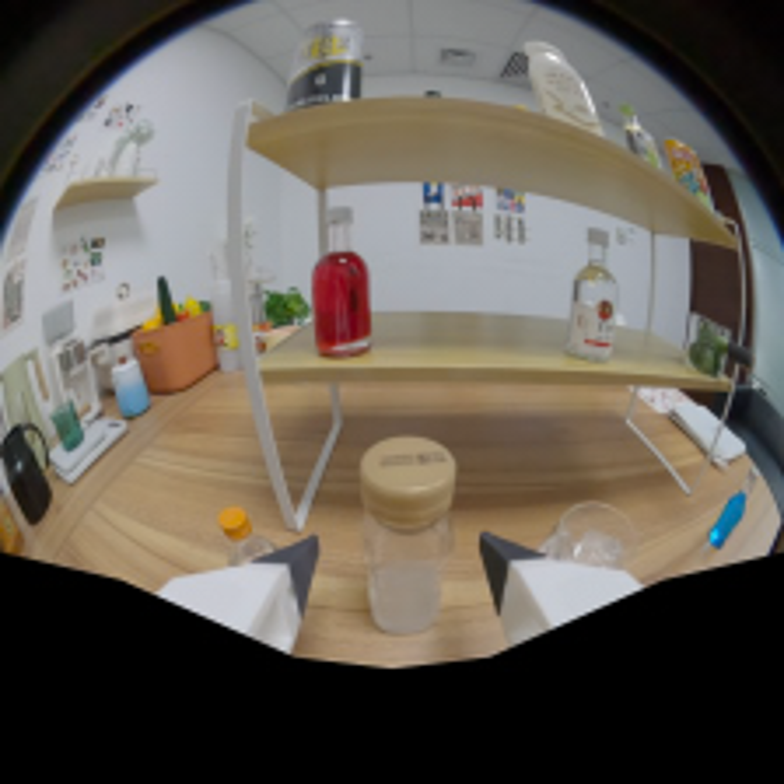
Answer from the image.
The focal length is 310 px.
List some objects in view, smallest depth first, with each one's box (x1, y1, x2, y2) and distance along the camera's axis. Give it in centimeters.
- clear jar with tan lid: [360, 438, 455, 634]; 10.7 cm
- clear glass bottle: [217, 508, 276, 567]; 14.9 cm
- clear glass bowl: [542, 500, 637, 567]; 16.6 cm
- clear glass bottle: [567, 228, 620, 360]; 16.7 cm
- red liquid bottle: [312, 206, 371, 357]; 17.9 cm
- orange basket: [133, 312, 217, 392]; 53.0 cm
- white plastic bottle: [210, 252, 242, 371]; 59.0 cm

